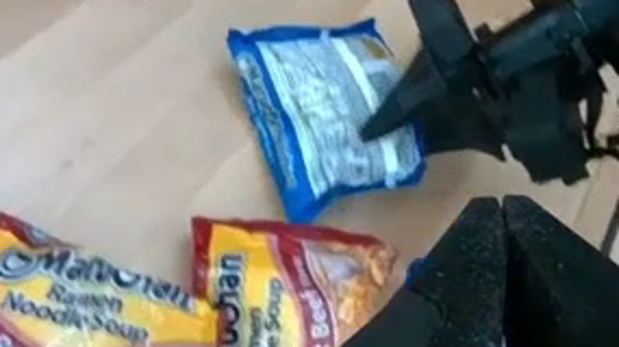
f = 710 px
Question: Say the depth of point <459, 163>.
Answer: approx. 527 mm

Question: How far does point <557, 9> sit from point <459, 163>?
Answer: approx. 164 mm

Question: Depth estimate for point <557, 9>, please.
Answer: approx. 393 mm

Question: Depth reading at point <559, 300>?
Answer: approx. 70 mm

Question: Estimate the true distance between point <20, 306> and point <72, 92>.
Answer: approx. 146 mm

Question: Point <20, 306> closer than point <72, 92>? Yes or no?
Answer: yes

